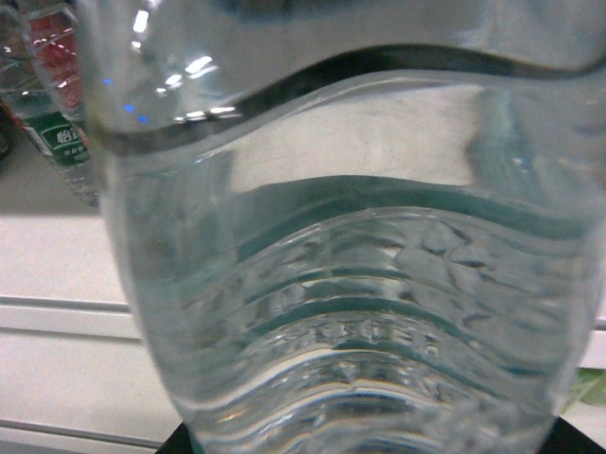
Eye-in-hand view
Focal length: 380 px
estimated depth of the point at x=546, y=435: 7.2 cm
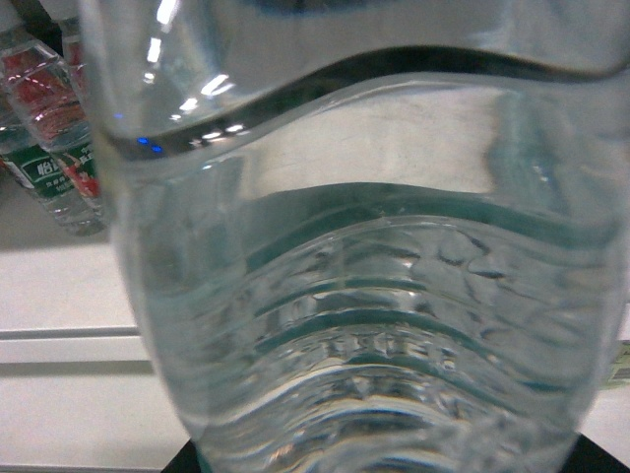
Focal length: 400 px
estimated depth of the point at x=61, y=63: 31.3 cm
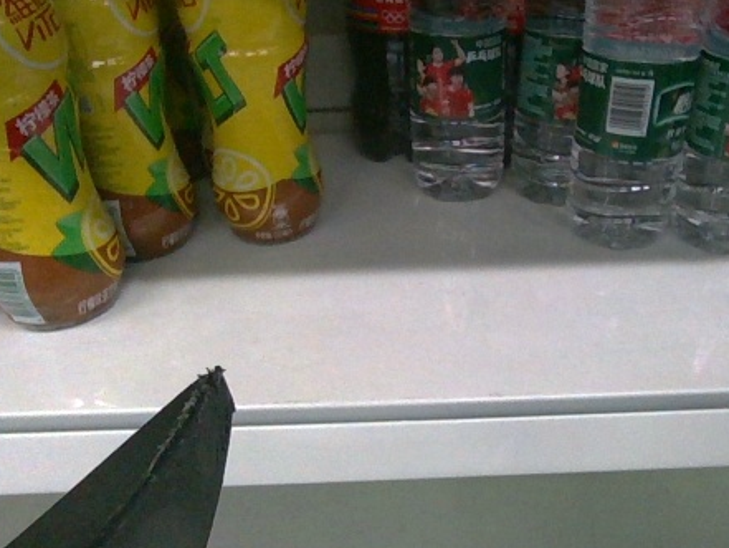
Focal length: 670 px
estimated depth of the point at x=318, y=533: 52.7 cm
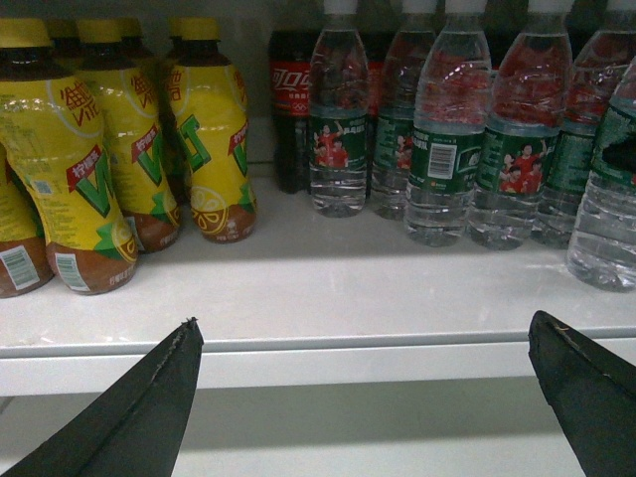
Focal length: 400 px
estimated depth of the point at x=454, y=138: 34.6 cm
